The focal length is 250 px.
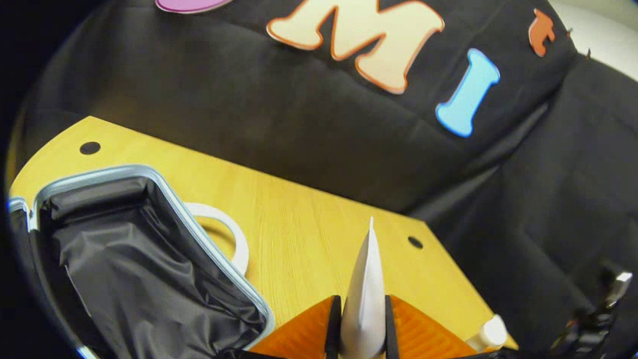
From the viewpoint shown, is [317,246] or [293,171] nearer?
[317,246]

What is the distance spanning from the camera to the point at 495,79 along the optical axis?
49.3cm

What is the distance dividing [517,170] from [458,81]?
1.311 feet

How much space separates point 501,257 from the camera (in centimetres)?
58.1

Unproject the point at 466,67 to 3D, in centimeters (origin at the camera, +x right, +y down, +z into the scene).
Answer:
(35.1, -33.6, 47.2)

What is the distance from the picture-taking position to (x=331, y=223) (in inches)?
20.13

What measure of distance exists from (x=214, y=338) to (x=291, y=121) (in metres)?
0.464

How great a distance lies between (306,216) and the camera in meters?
0.492

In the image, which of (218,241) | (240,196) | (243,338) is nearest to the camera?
(243,338)

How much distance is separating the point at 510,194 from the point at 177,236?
0.851m

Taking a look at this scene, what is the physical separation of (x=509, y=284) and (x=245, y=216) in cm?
84.3

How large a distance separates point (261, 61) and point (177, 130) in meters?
0.254

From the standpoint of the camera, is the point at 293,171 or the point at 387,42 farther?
the point at 293,171

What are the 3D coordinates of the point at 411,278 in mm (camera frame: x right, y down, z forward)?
(185, 232, 435)

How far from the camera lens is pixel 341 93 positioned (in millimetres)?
487

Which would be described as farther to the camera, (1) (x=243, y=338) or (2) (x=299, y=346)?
(1) (x=243, y=338)

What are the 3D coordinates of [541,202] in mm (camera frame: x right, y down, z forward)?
(726, 69, 550)

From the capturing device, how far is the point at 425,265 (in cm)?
50.0

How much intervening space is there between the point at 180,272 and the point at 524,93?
0.968 metres

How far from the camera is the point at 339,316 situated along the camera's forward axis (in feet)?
0.361

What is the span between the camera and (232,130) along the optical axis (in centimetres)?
50.6

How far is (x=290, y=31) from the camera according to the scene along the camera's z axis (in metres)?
0.392

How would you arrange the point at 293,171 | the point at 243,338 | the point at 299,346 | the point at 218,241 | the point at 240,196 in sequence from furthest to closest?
the point at 293,171, the point at 240,196, the point at 218,241, the point at 243,338, the point at 299,346
